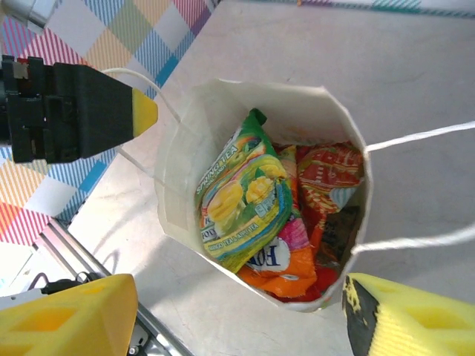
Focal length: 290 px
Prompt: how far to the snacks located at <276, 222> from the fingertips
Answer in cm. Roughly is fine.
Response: approx 17 centimetres

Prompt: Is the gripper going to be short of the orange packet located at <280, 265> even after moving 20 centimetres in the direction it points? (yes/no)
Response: no

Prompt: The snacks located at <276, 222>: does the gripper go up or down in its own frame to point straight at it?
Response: down

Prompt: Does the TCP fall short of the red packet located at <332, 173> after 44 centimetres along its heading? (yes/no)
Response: no

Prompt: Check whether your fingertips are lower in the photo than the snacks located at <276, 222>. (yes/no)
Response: yes

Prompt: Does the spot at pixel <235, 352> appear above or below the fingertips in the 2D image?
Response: below

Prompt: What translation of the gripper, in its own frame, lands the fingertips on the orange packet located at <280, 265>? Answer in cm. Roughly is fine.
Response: 4 centimetres right, 12 centimetres down, 14 centimetres forward

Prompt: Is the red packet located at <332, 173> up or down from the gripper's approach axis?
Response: down

